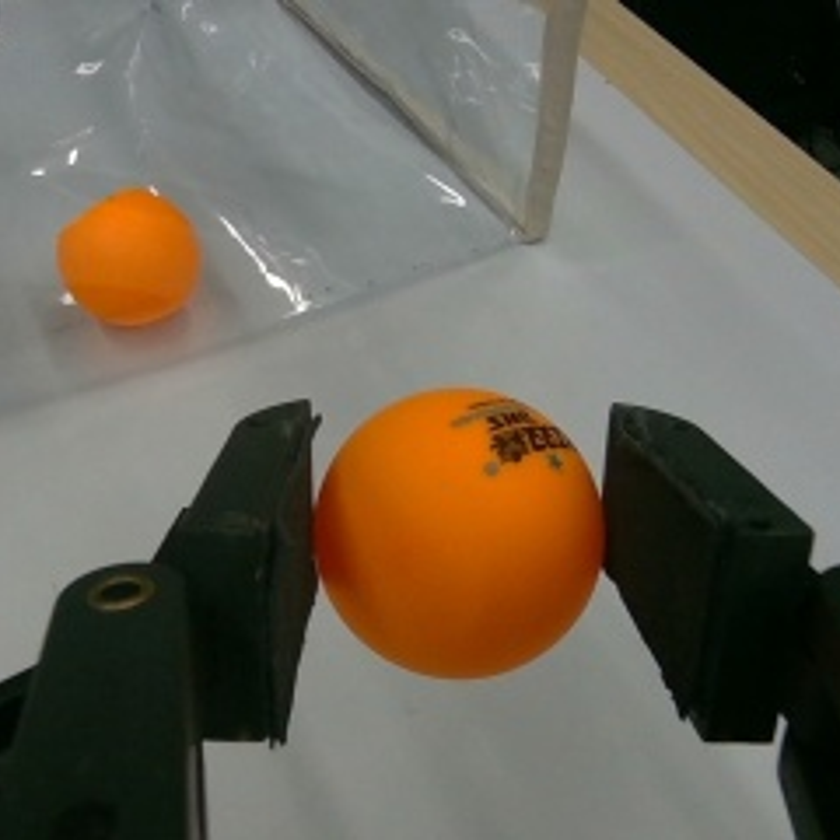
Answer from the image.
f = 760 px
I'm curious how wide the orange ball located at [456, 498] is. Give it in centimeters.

It's about 3.2 centimeters across.

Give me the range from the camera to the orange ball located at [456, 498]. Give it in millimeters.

Its depth is about 78 millimeters.

